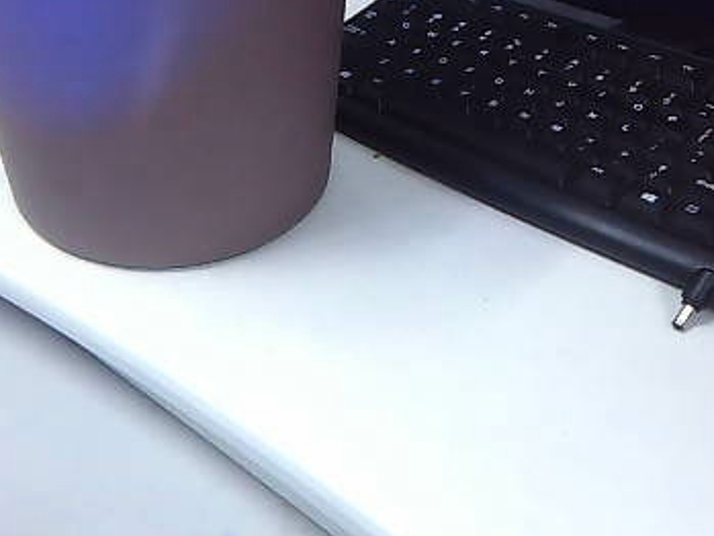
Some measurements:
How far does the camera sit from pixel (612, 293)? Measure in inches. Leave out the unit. 16.7
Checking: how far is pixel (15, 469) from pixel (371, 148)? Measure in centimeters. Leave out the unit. 24.5
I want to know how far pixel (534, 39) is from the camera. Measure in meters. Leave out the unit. 0.541
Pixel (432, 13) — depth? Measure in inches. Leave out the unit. 22.4
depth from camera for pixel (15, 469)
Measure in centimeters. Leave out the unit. 39.4
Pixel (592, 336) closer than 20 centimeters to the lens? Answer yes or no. no
